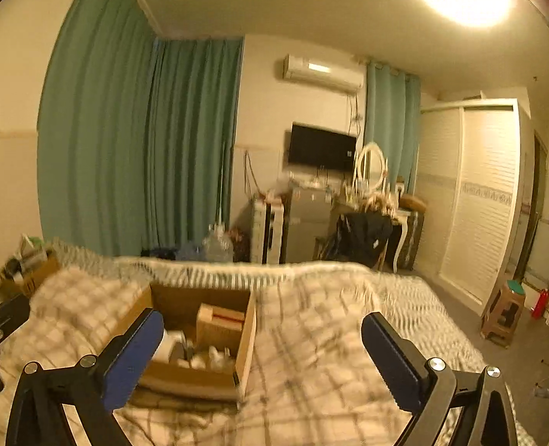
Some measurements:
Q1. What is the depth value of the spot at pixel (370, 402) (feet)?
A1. 0.8ft

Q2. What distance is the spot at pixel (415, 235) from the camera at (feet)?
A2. 8.0ft

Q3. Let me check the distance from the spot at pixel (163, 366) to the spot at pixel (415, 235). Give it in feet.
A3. 9.3ft

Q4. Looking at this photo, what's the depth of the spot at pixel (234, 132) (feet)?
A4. 7.6ft

